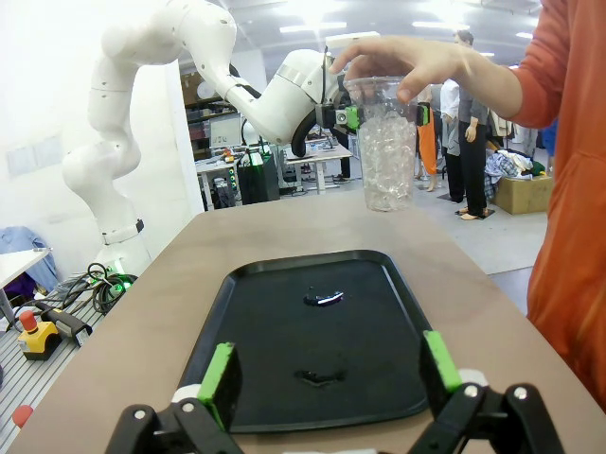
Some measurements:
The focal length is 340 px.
**Would you mind estimating how wide the cup is?
A: 10.6 centimeters
B: 6.3 centimeters
C: 17.8 centimeters
D: 30.0 centimeters**
B

